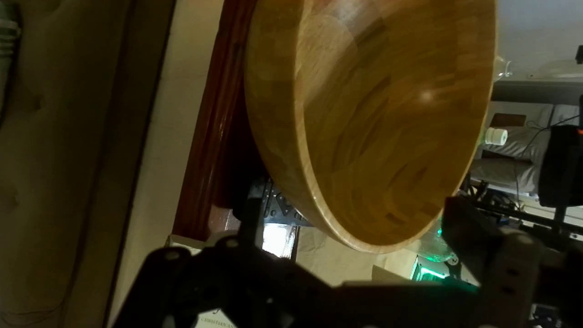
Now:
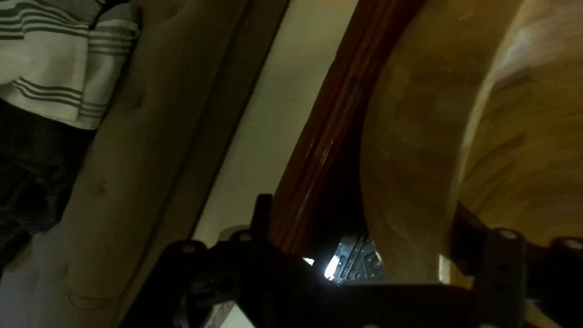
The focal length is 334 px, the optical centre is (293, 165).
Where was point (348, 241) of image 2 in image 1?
[257, 184]
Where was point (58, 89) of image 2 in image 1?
out of view
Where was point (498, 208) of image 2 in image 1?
[381, 139]
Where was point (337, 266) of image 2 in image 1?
hidden
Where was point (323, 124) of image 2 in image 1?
[218, 88]
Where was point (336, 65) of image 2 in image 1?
[220, 34]
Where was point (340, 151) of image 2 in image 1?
[237, 110]
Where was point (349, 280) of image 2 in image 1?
[268, 219]
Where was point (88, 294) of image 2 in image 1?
[24, 311]
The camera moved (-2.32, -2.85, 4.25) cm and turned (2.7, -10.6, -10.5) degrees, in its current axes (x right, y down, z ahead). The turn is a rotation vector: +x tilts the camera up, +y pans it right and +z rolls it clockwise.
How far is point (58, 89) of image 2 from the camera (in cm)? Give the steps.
Same point in image 1: out of view, so can't triangulate
Depth ≈ 53.5 cm
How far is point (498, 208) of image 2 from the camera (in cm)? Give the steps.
Same point in image 1: (381, 139)
Lens distortion: small
With the camera's turn undone = (381, 139) rotated by (-2.7, 10.6, 10.5) degrees = (453, 177)
Disparity in x = 453 − 498 = -45 px
Pixels from centre = 453 − 293 = 160 px
Depth = (focal length × move right − pixels from centre × move ahead) / disparity = (334 × (-2.32) − 160 × 4.25) / (-45) = (-774.88 − 680) / (-45) = -1454.88 / (-45) = 32.3 cm
